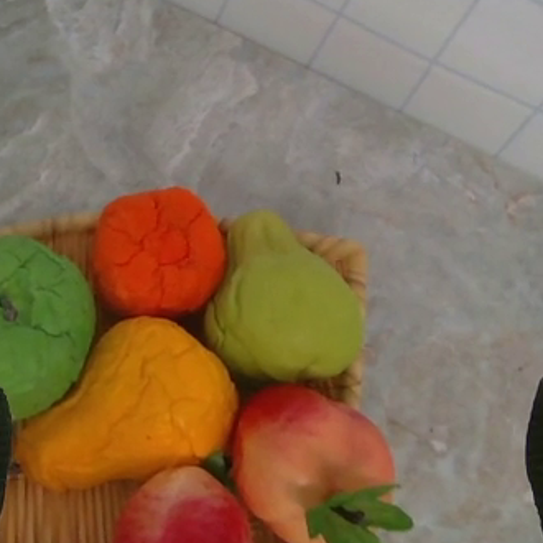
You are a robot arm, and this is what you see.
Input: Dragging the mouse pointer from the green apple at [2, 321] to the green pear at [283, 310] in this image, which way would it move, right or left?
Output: Right
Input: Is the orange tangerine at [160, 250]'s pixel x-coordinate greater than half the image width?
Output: No
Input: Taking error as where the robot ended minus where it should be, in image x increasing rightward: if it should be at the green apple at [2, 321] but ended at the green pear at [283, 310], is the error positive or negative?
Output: Positive
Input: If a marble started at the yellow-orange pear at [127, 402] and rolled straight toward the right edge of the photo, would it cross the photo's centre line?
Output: Yes
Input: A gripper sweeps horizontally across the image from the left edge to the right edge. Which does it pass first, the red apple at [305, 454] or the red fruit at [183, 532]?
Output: The red fruit
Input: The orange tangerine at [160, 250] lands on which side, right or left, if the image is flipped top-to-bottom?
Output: Left
